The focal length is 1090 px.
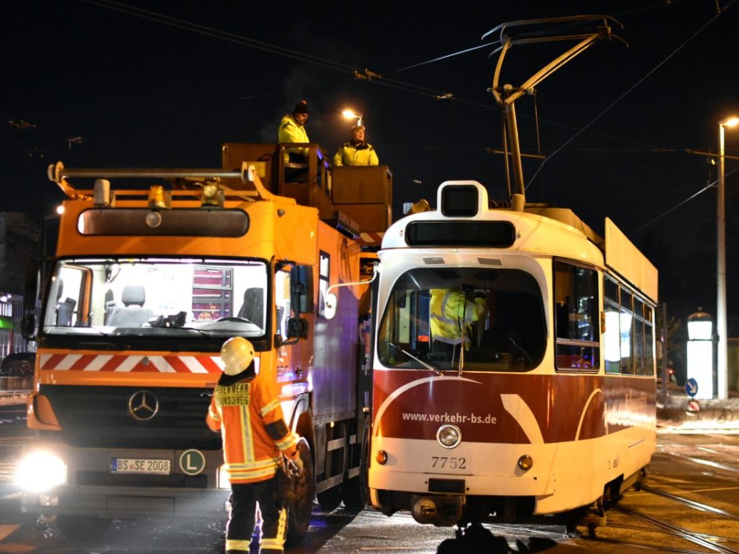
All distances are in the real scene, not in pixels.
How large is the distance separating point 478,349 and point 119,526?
4.47 meters

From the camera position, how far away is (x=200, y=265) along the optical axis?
9844 mm

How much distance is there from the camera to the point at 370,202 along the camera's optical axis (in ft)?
45.3

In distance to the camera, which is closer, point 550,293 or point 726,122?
point 550,293

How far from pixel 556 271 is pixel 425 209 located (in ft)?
5.98

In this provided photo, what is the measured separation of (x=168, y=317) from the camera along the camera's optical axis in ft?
31.8

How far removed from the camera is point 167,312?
9.78 metres

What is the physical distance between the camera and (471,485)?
9.07m

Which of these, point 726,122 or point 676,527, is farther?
point 726,122

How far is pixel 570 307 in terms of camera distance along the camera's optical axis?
9537 mm

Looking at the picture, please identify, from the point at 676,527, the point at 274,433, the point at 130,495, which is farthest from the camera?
the point at 676,527

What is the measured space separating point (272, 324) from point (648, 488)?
7.89 metres

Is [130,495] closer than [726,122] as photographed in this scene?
Yes

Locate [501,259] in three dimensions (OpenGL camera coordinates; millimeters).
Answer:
(1142, 148, -9406)

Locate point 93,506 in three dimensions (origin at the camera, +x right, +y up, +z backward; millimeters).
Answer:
(-2303, -1919, -9152)

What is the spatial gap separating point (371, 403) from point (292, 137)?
5.19 metres

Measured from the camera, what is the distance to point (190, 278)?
9877 millimetres

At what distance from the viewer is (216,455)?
30.0 ft

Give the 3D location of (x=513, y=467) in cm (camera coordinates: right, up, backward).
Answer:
(119, -158, -904)

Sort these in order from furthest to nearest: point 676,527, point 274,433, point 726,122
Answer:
point 726,122 → point 676,527 → point 274,433

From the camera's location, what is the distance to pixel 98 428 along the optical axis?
933 cm

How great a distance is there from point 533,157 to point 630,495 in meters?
9.00

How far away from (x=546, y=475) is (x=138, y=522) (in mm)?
4694
